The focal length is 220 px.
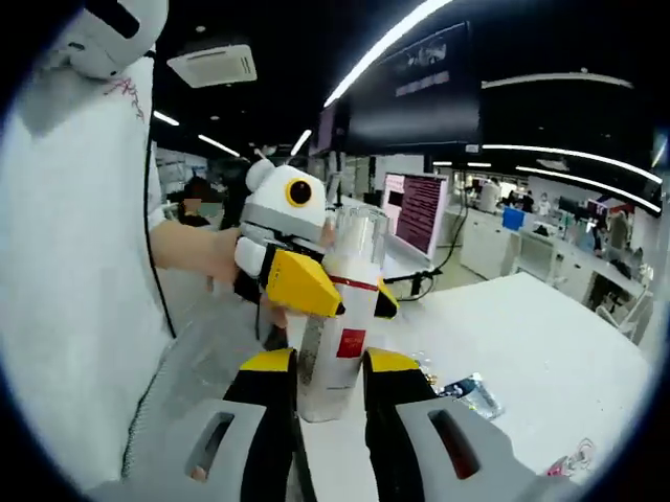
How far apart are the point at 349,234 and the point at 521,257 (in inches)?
90.11

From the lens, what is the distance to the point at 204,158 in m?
4.560

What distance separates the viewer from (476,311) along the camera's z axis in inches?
22.30

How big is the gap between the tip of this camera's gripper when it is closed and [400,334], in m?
0.430

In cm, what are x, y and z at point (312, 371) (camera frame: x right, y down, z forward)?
(-0.9, 5.8, 9.6)

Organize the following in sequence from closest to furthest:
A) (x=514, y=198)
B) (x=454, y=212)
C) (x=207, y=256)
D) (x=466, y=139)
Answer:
(x=207, y=256)
(x=466, y=139)
(x=454, y=212)
(x=514, y=198)

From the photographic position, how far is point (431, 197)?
0.535 meters

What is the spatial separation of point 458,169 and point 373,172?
235.8 cm

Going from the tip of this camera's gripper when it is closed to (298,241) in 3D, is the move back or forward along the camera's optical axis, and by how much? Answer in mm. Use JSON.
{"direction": "forward", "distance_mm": 84}

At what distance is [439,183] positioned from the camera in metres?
0.503

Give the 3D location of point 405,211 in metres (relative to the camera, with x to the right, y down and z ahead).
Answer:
(0.237, -0.129, 0.667)

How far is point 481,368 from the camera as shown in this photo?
1.153ft

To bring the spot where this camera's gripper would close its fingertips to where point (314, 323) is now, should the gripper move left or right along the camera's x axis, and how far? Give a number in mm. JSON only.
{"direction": "left", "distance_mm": 19}

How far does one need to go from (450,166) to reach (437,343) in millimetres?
5867

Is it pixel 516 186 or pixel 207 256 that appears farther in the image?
pixel 516 186

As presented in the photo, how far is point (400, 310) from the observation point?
60.4 cm

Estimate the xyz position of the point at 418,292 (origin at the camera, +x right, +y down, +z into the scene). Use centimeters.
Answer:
(32.0, 14.6, 75.8)

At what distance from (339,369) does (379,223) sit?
7.4cm

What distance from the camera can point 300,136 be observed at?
476.6 centimetres

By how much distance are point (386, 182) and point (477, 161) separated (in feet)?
19.290

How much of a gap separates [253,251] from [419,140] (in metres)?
0.506

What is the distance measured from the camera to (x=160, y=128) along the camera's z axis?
10.787ft

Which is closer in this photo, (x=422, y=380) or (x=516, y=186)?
(x=422, y=380)

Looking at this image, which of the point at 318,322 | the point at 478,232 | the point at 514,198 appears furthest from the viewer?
the point at 514,198

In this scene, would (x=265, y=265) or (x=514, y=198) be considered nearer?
(x=265, y=265)

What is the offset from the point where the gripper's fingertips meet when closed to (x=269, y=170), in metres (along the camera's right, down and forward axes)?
(-0.072, -0.137, 0.078)

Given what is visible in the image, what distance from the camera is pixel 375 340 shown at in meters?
0.481
